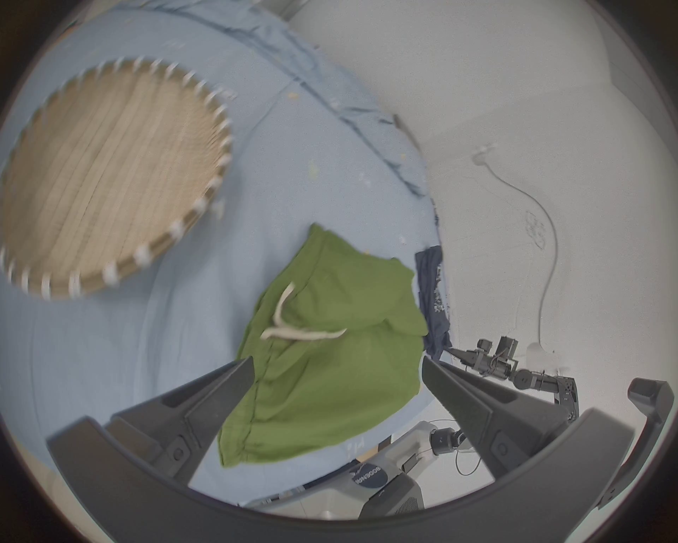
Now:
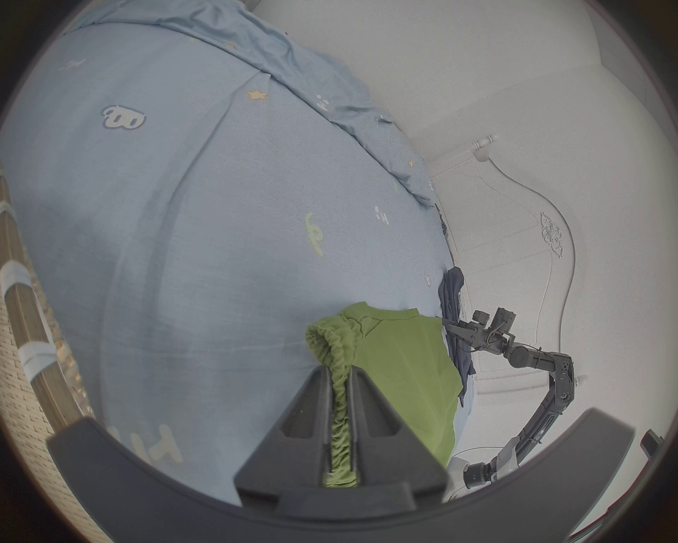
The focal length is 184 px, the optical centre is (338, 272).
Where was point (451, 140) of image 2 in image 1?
[455, 147]
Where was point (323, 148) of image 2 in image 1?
[329, 132]
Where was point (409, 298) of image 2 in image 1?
[379, 236]
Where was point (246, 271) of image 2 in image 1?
[278, 169]
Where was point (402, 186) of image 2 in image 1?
[395, 172]
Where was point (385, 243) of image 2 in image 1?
[364, 195]
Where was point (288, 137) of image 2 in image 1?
[307, 122]
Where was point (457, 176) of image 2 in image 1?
[455, 177]
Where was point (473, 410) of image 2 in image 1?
hidden
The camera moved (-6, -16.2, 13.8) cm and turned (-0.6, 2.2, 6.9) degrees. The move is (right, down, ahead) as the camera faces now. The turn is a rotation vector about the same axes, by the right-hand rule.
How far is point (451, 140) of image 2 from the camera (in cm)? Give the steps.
Same point in image 1: (455, 147)
Lens distortion: too large to triangulate
Depth by eye ≈ 103.2 cm
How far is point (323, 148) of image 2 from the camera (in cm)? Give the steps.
Same point in image 1: (329, 132)
Lens distortion: too large to triangulate
Depth by eye ≈ 27.2 cm
